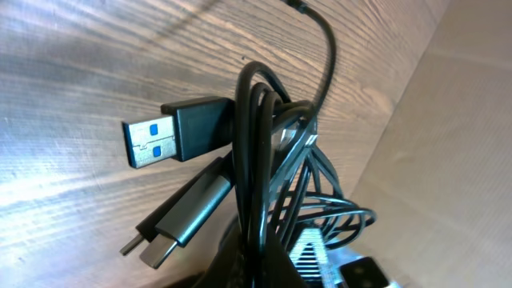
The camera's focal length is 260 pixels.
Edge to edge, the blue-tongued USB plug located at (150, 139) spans 1.6 cm.
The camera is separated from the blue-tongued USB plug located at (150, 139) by 8.8 cm.
